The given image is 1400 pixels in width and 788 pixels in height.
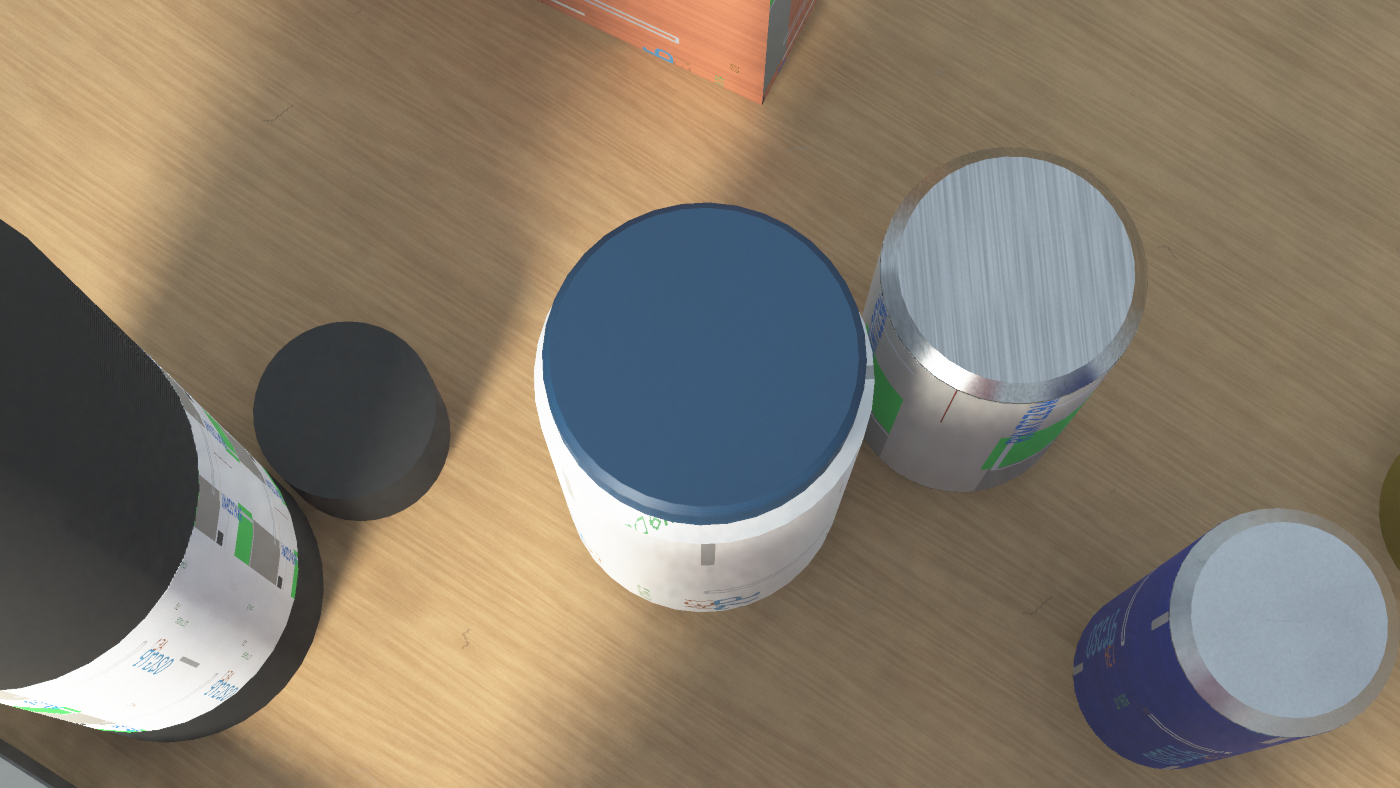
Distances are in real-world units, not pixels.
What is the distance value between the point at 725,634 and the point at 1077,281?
16.5cm

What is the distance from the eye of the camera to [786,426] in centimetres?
46.6

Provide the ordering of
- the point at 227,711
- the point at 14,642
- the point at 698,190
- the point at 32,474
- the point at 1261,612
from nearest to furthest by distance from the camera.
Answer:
1. the point at 32,474
2. the point at 14,642
3. the point at 1261,612
4. the point at 227,711
5. the point at 698,190

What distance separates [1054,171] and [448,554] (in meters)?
0.217

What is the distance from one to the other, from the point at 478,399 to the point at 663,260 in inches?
6.20

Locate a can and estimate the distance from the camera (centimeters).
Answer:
(1239,643), 46.6 centimeters

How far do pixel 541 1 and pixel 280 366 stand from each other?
14.9cm

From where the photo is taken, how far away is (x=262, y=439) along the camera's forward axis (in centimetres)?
57.9

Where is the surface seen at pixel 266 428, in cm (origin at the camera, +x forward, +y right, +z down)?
(57.9, -12.3, 1.0)

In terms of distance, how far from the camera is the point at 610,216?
631mm

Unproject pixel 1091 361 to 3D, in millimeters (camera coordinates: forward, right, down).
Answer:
(495, 95, -8)

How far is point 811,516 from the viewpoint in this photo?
1.633 ft

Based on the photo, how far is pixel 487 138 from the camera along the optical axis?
637 millimetres

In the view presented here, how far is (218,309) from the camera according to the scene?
0.624 m

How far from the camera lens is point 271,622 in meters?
0.545

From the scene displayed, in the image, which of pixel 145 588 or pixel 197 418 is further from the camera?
pixel 197 418

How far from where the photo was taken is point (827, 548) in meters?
0.607

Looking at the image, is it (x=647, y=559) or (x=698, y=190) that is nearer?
(x=647, y=559)
